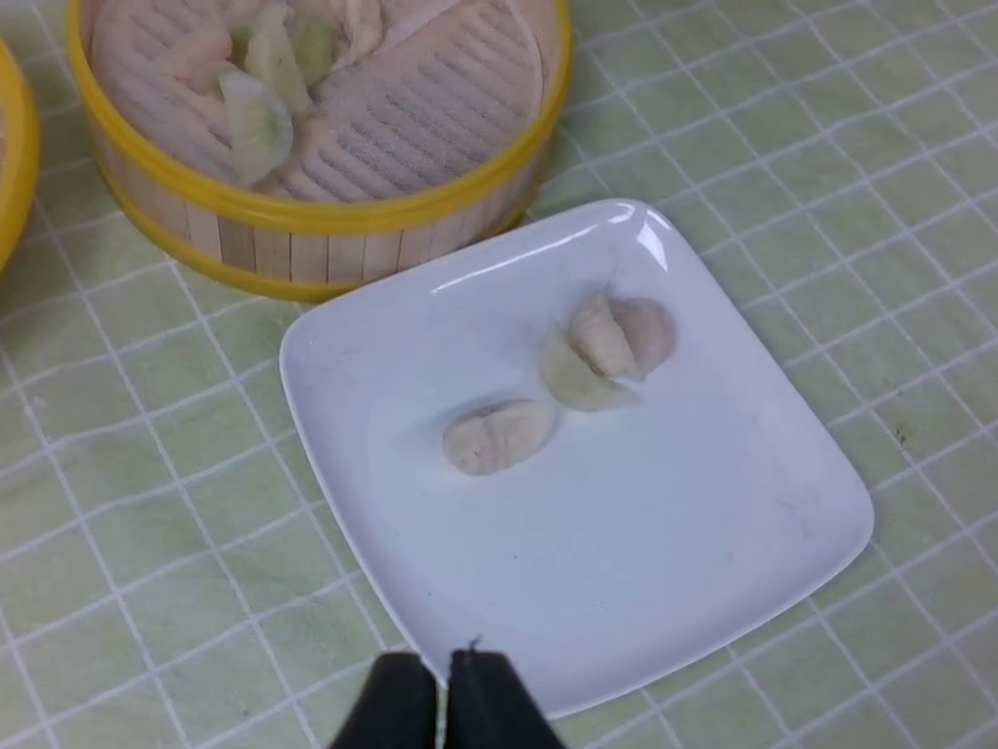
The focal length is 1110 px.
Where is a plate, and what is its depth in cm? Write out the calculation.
Location: (593, 562)
Endpoints: (473, 247), (682, 666)
Span in the image = sqrt((682 - 473)^2 + (666 - 247)^2) = 468 px
Actual span ≈ 23.6 cm
Depth = focal length * actual span / span in the image = 1110 * 23.6 / 468 = 56.0 cm
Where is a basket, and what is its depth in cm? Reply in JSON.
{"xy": [287, 248], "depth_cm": 53.9}
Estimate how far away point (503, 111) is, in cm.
60.0
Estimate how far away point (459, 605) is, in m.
0.509
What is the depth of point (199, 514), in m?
0.519
